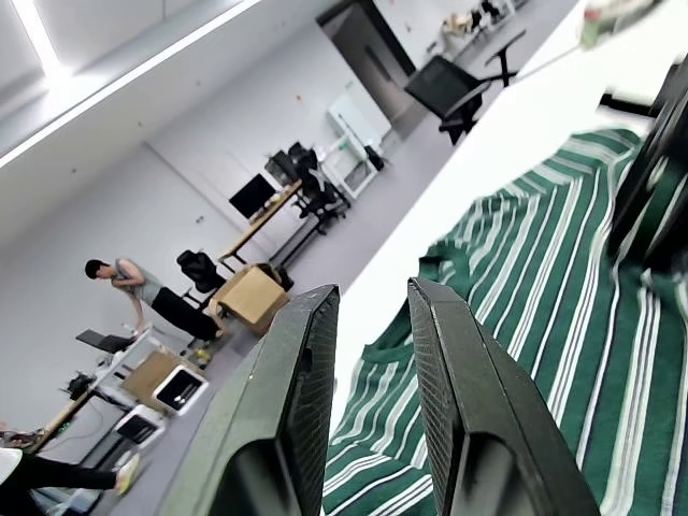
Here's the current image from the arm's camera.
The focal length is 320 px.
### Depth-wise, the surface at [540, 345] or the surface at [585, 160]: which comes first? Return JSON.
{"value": "surface at [540, 345]"}

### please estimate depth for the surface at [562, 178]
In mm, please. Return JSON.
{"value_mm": 380}

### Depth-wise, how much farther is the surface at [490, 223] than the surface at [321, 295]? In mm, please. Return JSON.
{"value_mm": 333}

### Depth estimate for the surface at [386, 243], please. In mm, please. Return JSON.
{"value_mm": 606}

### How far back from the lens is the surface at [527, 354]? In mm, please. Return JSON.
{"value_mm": 237}

